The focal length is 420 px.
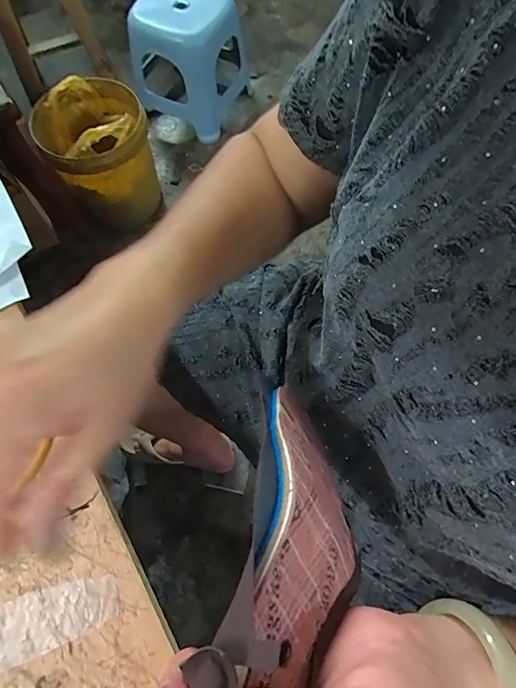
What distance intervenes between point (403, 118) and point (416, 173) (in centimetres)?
3.6

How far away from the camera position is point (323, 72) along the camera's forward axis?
255 mm

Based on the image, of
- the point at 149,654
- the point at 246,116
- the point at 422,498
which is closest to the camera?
the point at 422,498

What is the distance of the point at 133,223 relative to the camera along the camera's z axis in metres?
1.250

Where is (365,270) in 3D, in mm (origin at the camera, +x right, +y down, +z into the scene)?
(55, -38, 214)

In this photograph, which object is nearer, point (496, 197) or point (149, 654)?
point (496, 197)

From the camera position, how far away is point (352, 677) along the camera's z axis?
156 mm

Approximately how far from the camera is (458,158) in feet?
0.585

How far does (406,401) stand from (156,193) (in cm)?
120.4

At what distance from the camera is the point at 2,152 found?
85.3 cm

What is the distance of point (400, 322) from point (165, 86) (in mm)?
1507

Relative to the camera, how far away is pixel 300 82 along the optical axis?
27.3 centimetres

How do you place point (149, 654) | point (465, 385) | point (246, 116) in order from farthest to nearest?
1. point (246, 116)
2. point (149, 654)
3. point (465, 385)

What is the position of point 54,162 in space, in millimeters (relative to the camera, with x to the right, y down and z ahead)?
(-481, -427, 981)

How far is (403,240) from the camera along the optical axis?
0.198 m

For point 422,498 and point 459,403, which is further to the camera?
point 422,498

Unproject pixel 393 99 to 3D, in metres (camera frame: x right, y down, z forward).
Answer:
(0.066, -0.120, 0.204)

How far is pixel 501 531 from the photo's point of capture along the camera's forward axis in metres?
0.188

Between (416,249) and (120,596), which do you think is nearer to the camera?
(416,249)

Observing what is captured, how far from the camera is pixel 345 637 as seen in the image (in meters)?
0.185

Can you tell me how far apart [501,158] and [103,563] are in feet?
1.078

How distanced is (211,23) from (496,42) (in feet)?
4.325

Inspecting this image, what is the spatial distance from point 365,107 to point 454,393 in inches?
6.25
